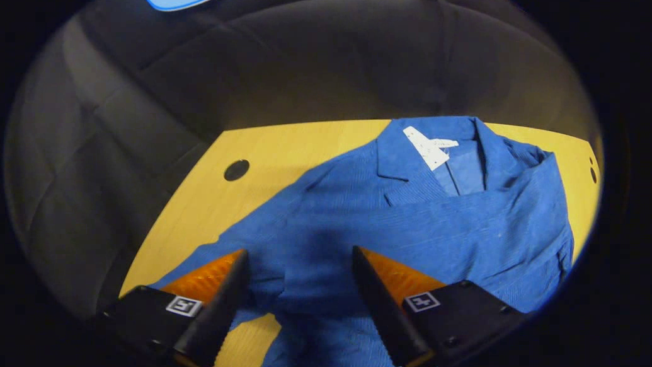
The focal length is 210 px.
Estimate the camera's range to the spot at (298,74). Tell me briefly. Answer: Somewhere near 278 millimetres.
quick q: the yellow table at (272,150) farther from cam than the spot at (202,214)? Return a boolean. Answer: true
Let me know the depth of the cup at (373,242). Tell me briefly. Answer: This photo doesn't show any cup.
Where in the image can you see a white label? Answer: (427,147)
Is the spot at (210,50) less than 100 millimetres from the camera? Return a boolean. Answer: false
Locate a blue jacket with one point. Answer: (417,226)
